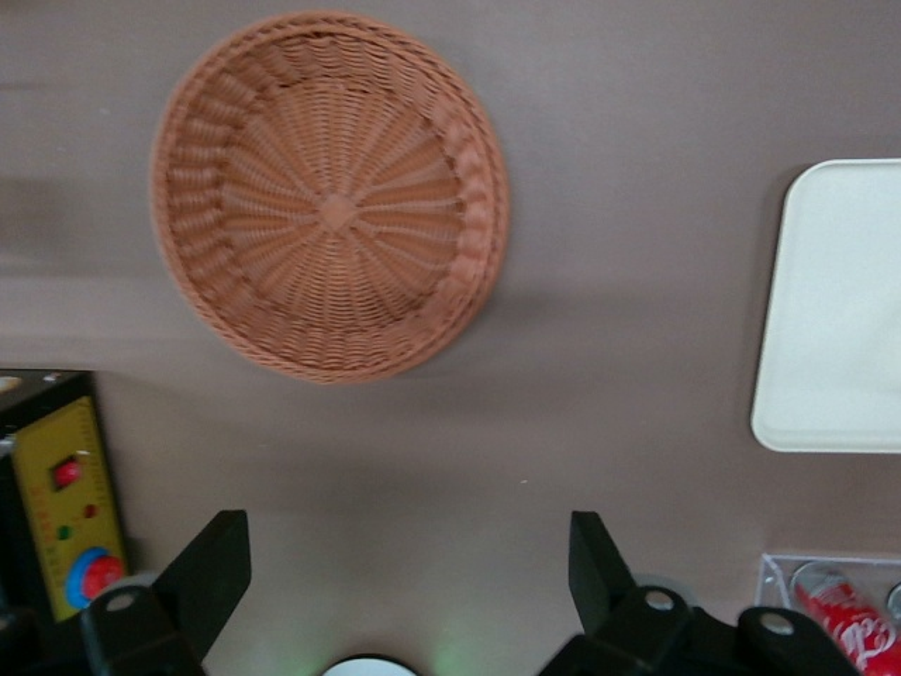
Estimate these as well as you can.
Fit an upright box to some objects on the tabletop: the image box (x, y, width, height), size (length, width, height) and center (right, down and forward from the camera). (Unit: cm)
- round wicker basket: [152, 13, 356, 370], [28.3, 28.1, 5.3], [-9.8, -11.0, 46.8] cm

